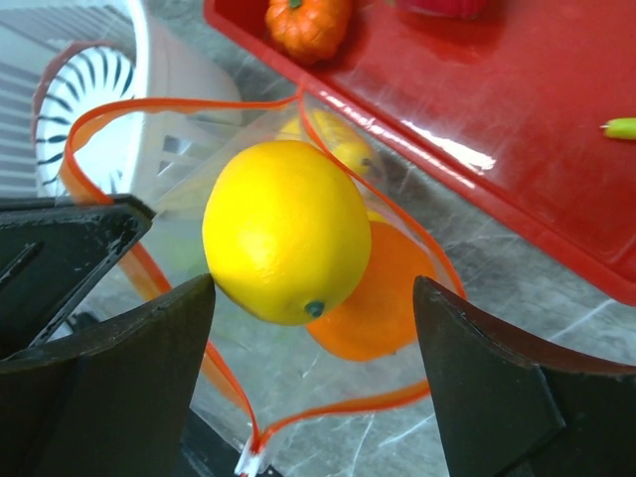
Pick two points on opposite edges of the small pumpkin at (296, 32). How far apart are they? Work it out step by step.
Actual size ~ 7.2 cm
Edge pixels: (269, 32), (346, 32)
Size in pixels = 346 - 269 = 77 px
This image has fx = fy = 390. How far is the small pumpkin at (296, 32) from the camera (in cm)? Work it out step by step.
Depth = focal length * actual size / size in pixels = 390 * 7.2 / 77 = 36.5 cm
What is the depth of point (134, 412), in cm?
8.9
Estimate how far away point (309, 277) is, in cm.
13.4
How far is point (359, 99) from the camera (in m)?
0.380
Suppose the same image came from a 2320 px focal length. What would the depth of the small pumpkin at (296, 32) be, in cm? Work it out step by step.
Depth = focal length * actual size / size in pixels = 2320 * 7.2 / 77 = 216.9 cm
